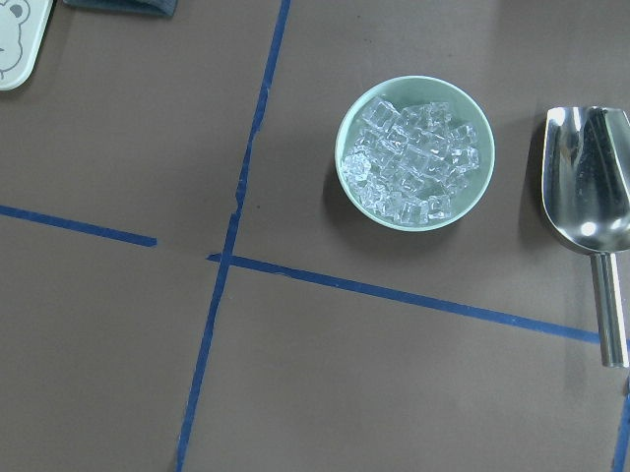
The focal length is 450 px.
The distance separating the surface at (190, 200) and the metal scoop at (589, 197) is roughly 37.7cm.
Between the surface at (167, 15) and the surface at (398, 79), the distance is 25.4cm.
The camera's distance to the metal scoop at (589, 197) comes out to 41.4cm.
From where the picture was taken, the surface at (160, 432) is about 44.5cm away.
